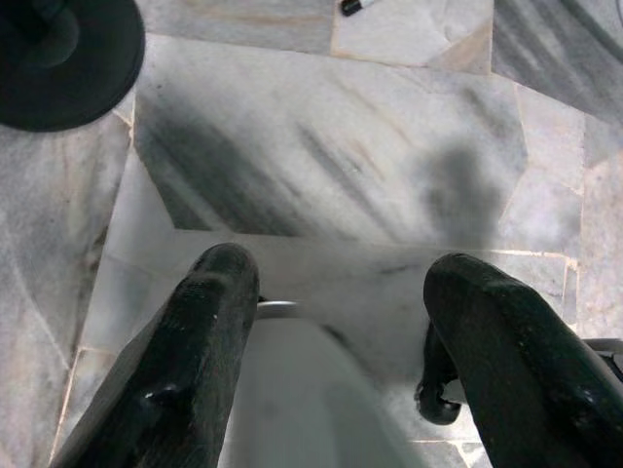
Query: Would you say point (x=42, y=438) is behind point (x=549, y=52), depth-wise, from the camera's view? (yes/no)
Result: no
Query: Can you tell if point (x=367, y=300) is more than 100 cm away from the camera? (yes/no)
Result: no
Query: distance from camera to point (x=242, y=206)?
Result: 64 cm
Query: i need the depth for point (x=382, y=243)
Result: 66 cm
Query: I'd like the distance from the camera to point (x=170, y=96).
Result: 64 cm
